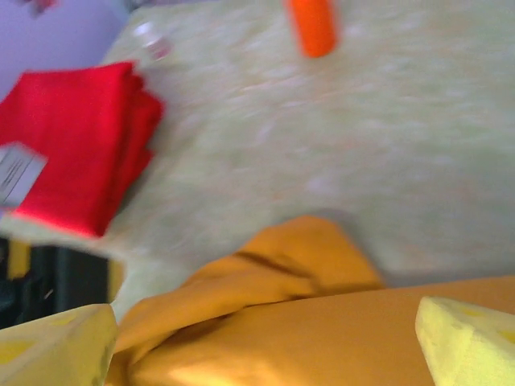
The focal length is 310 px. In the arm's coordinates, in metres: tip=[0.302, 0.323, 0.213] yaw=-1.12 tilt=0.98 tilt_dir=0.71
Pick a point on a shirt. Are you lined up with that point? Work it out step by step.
Shirt: pixel (322, 322)
Going straight down, the gripper lands at: (340, 340)
Error right in the image ≈ -0.012 m
Error up in the image ≈ 0.012 m
Image right, in the arm's axes = (cos(yaw), sin(yaw)) = (cos(-1.12), sin(-1.12)) = (0.436, -0.900)
Image up, in the arm's axes = (-sin(yaw), cos(yaw)) = (0.900, 0.436)
Move = error right × image right + error up × image up = -0.012 × (0.436, -0.900) + 0.012 × (0.900, 0.436) = (0.006, 0.016) m
Target = tip + move = (0.302, 0.323) + (0.006, 0.016) = (0.308, 0.339) m
Distance to move = √(0.006² + 0.016²) = 0.017 m
Lined up (within 0.02 m)? 0.017 < 0.02, so yes
